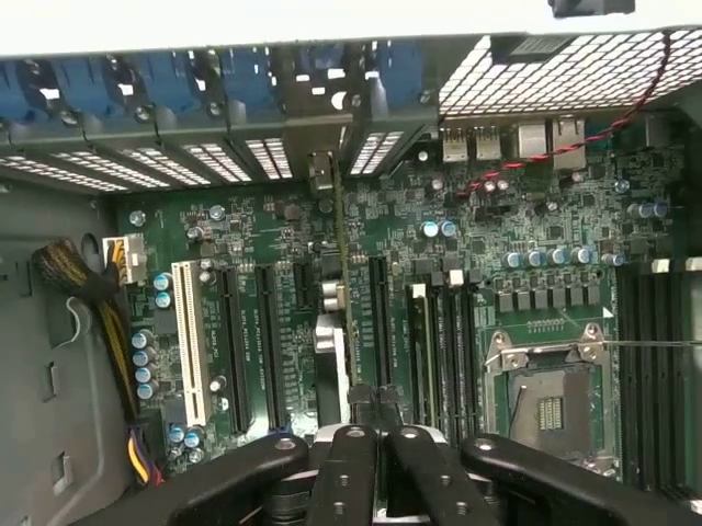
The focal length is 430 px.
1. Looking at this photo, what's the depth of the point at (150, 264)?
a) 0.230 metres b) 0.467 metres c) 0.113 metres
a
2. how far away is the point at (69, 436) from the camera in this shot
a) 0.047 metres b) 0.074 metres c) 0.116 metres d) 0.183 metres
d
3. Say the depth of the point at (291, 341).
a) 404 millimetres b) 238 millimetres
b
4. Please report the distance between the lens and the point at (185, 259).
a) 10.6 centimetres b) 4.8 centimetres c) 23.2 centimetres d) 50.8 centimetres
c
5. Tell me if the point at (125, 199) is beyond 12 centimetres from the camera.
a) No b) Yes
b
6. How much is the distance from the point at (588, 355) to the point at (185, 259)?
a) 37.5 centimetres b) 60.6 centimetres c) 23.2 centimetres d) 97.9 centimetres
c
